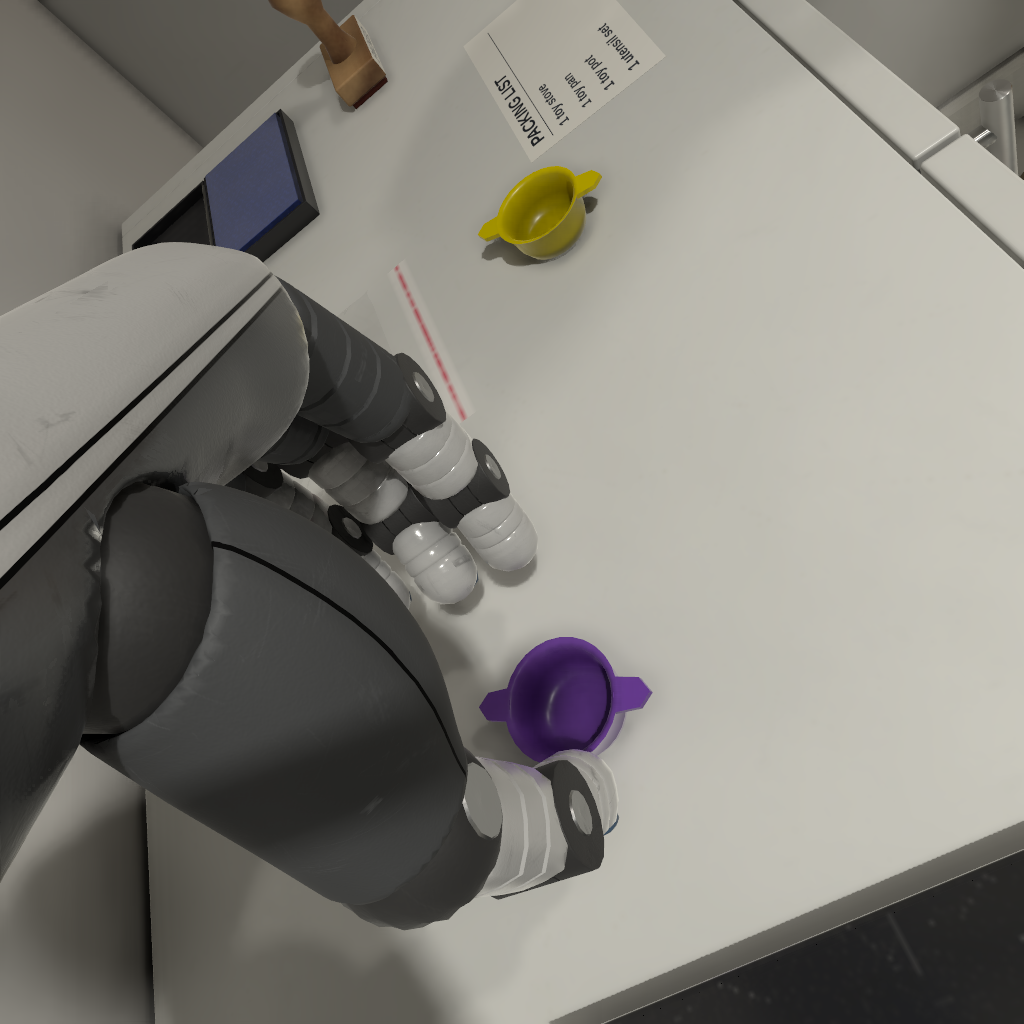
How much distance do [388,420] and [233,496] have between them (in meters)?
0.10

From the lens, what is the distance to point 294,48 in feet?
2.71

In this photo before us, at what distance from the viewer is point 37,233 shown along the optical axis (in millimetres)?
544

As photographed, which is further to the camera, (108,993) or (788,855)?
(108,993)

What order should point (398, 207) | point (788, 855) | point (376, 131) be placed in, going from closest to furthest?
point (788, 855)
point (398, 207)
point (376, 131)

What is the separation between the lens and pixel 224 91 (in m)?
0.84

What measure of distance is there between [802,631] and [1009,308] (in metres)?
0.12

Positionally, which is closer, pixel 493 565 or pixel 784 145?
pixel 493 565

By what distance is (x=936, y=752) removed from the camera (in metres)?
0.22

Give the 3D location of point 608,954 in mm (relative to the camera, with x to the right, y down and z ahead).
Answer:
(28, 130, 242)

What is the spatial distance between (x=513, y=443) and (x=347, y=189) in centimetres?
23.5

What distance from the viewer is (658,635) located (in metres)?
0.27

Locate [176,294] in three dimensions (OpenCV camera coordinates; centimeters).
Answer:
(-5.2, -3.4, 12.8)

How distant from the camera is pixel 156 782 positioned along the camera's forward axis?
0.10 meters

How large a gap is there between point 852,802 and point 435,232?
323mm

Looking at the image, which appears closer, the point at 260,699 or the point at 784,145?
the point at 260,699

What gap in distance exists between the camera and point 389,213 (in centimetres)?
44.9

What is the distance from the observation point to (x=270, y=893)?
1.035ft

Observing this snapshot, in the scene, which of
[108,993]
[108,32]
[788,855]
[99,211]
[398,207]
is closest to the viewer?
[788,855]

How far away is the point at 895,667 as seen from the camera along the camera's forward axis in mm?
231

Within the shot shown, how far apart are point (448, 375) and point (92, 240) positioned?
0.38 metres

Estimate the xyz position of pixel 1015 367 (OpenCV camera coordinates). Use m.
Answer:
(0.149, -0.043, 0.246)

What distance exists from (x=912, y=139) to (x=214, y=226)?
402 millimetres
